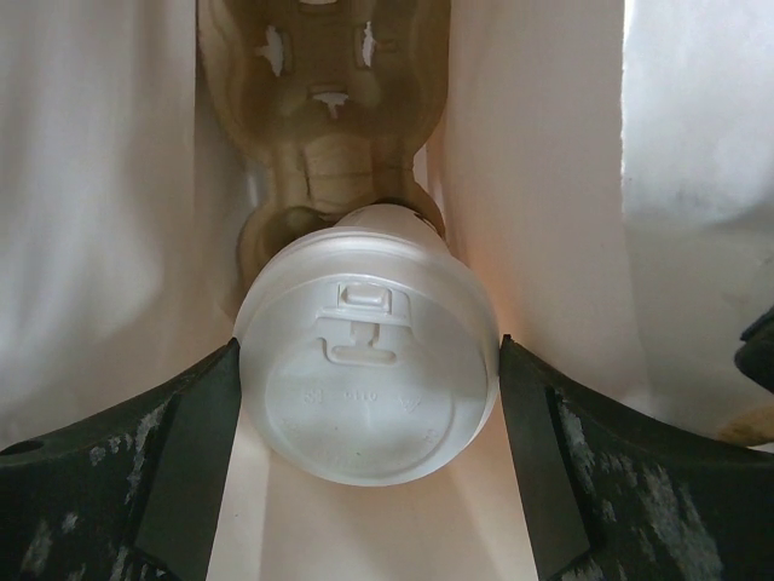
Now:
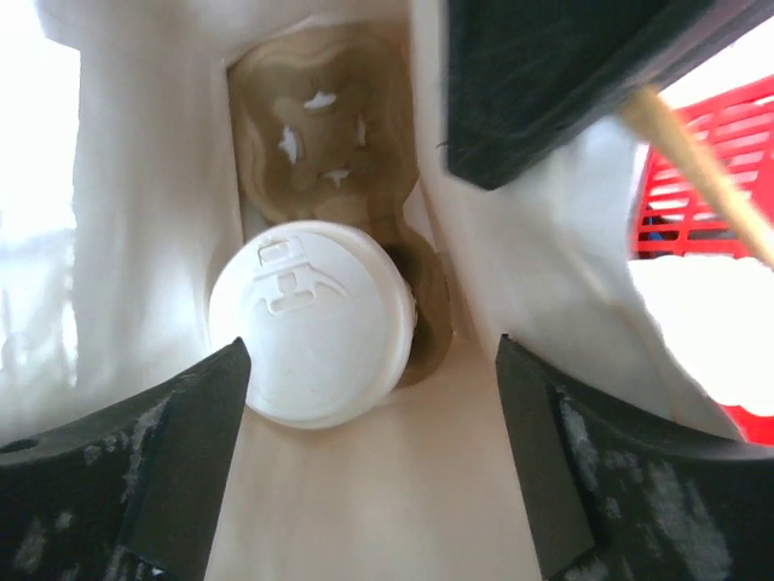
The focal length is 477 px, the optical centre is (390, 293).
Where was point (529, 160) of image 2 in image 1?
moved
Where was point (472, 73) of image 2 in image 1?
moved
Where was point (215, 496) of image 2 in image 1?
on the gripper
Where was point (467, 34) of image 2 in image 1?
moved
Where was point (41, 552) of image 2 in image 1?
on the gripper
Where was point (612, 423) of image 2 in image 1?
on the gripper
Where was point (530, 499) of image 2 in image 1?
on the gripper
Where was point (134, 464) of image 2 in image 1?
on the gripper
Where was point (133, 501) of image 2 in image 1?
on the gripper
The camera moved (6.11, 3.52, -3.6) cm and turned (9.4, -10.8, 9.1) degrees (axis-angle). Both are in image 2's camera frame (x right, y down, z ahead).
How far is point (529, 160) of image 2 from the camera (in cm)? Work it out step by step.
In image 1: it moved, so can't triangulate
Estimated depth ≈ 7.6 cm
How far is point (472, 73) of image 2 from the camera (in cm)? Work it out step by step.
In image 1: it moved, so can't triangulate
Estimated depth ≈ 7.2 cm
